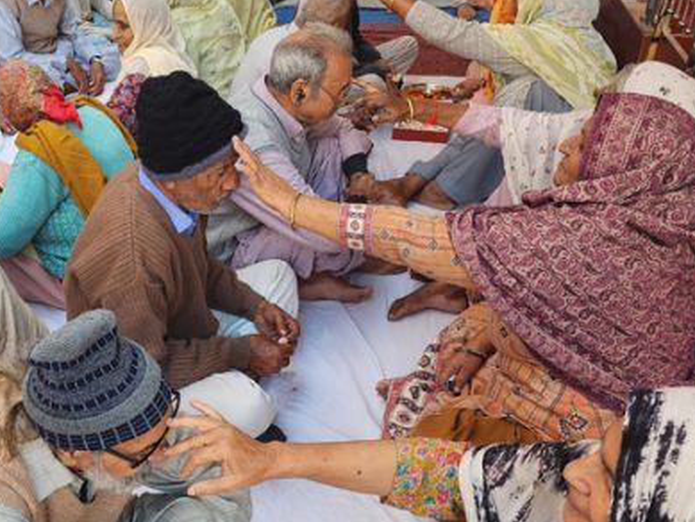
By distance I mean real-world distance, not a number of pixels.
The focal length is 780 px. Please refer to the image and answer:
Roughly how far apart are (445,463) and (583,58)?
9.33 feet

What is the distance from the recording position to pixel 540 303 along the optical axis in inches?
82.3

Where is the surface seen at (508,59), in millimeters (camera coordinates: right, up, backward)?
(744, 942, -3923)

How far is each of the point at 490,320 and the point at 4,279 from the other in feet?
4.83

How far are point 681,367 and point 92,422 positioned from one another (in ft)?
5.19

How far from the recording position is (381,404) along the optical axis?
8.99 feet

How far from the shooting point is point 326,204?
2355 millimetres

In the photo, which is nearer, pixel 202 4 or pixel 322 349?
pixel 322 349

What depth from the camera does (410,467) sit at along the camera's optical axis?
164 cm

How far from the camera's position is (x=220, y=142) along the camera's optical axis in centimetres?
226

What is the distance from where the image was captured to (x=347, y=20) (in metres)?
4.31

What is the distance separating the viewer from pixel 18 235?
107 inches

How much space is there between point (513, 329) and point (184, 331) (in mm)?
984

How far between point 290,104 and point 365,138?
2.86 ft

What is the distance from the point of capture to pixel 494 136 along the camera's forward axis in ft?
11.4

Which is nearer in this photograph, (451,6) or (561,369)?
(561,369)

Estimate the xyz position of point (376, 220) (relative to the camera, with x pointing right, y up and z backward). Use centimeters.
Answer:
(8, 11, -230)

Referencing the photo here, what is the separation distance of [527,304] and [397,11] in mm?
2253

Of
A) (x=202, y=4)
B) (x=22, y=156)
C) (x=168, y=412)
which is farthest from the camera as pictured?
(x=202, y=4)

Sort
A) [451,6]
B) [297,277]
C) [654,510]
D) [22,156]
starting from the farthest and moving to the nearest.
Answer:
[451,6], [297,277], [22,156], [654,510]

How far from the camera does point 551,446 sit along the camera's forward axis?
151cm

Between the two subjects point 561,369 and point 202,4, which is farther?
point 202,4

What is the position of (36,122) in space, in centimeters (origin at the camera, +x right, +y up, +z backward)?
(-115, 51, -280)
